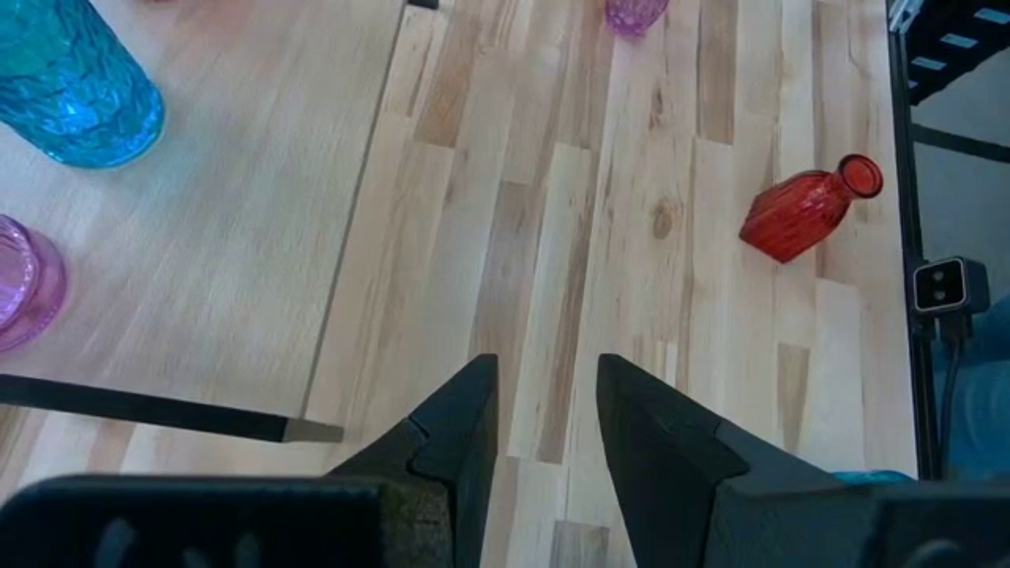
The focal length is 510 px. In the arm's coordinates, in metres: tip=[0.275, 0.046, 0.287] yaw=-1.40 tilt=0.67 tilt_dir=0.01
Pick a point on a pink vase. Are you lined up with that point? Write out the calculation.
Pink vase: pixel (33, 275)
Where the gripper would land if it went straight down: (475, 433)
Error right in the image ≈ -0.208 m
Error up in the image ≈ 0.061 m
Image right, in the arm's axes = (cos(yaw), sin(yaw)) = (cos(-1.40), sin(-1.40)) = (0.170, -0.985)
Image up, in the arm's axes = (-sin(yaw), cos(yaw)) = (0.985, 0.170)
Move = error right × image right + error up × image up = -0.208 × (0.170, -0.985) + 0.061 × (0.985, 0.170) = (0.025, 0.215) m
Target = tip + move = (0.275, 0.046) + (0.025, 0.215) = (0.300, 0.261) m
Length of the move = √(0.025² + 0.215²) = 0.216 m
Lined up (within 0.02 m)? 0.216 ≥ 0.02, so no
